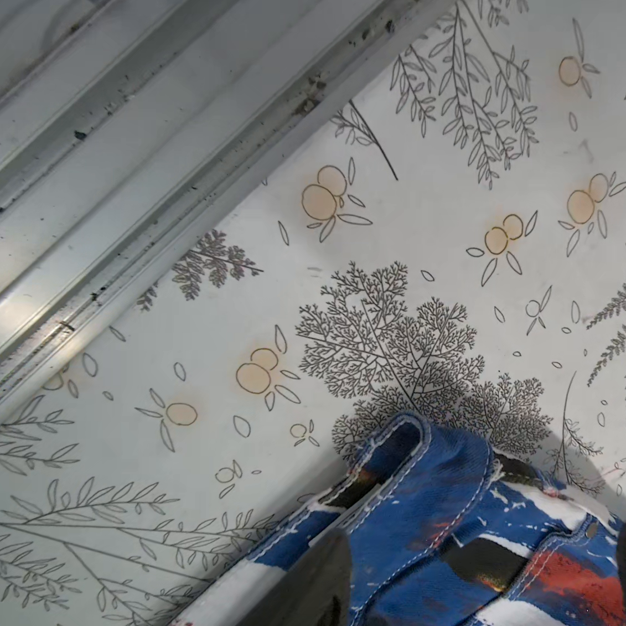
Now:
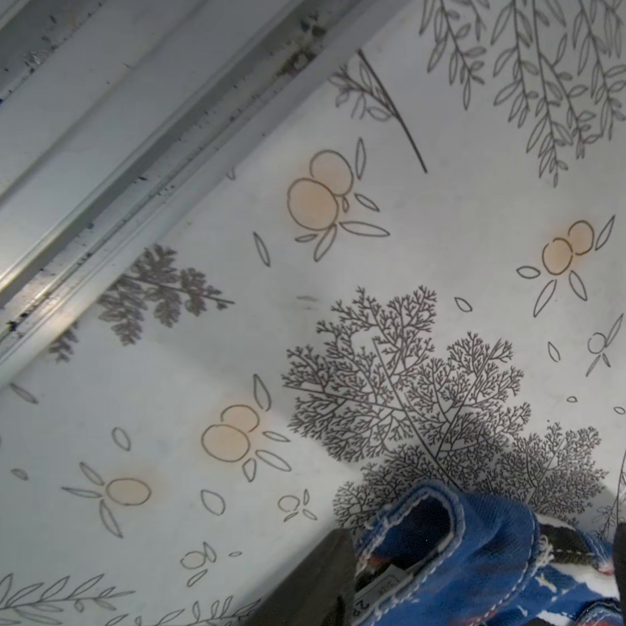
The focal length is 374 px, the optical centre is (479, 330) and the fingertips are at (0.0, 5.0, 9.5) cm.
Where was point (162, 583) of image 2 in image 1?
[200, 494]
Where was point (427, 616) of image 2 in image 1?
[405, 520]
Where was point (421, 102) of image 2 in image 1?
[392, 133]
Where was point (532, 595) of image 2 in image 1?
[488, 506]
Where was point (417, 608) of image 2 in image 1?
[397, 510]
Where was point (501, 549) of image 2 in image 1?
[461, 465]
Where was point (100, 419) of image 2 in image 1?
[166, 356]
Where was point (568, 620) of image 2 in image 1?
[528, 550]
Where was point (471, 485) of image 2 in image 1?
[439, 423]
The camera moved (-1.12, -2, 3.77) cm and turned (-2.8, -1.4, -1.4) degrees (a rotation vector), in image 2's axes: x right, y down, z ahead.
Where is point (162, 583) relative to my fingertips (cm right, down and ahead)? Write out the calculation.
Match in image 1: (200, 494)
Lens distortion: small
Without the rotation = (200, 494) rotated by (2.8, 1.4, 1.4) degrees = (216, 464)
Shift in y = 464 − 583 = -119 px
Pixels from centre = 464 − 330 = 134 px
Depth = (focal length × move down − pixels from centre × move ahead) ÷ shift = (374 × (-2) − 134 × 3.77) ÷ (-119) = (-748 − 505.18) ÷ (-119) = -1253.18 ÷ (-119) = 10.5 cm
Right of the camera ≈ -9.0 cm
Down from the camera ≈ 6.7 cm
From the fingertips = (right, down, depth) − fingertips = (-9.0, 6.7, 10.5) − (0.0, 5.0, 9.5) = (-9.0, 1.7, 1.0) cm
Would closing now pinch that exact spot? no
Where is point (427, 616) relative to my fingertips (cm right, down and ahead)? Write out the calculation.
Match in image 1: (405, 520)
Lens distortion: small
Without the rotation = (405, 520) rotated by (2.8, 1.4, 1.4) degrees = (412, 495)
Shift in y = 495 − 616 = -121 px
Pixels from centre = 495 − 330 = 165 px
Depth = (focal length × move down − pixels from centre × move ahead) ÷ shift = (374 × (-2) − 165 × 3.77) ÷ (-121) = (-748 − 622.05) ÷ (-121) = -1370.05 ÷ (-121) = 11.3 cm
Right of the camera ≈ -1.6 cm
Down from the camera ≈ 8.1 cm
From the fingertips = (right, down, depth) − fingertips = (-1.6, 8.1, 11.3) − (0.0, 5.0, 9.5) = (-1.6, 3.1, 1.8) cm
Would closing now pinch that exact spot? no
